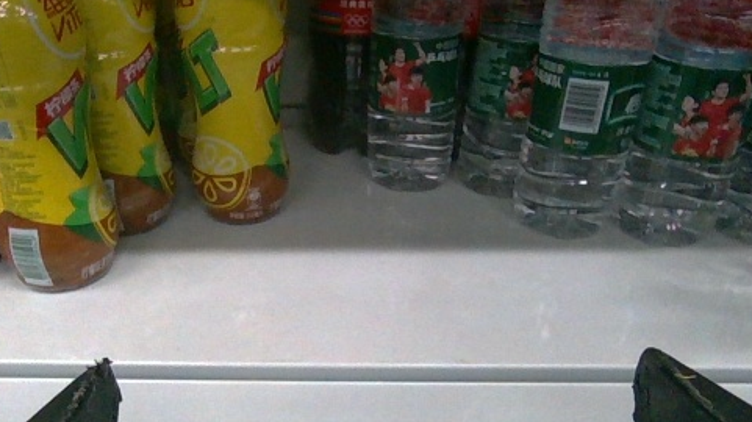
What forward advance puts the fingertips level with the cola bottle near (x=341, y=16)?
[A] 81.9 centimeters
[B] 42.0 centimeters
[B]
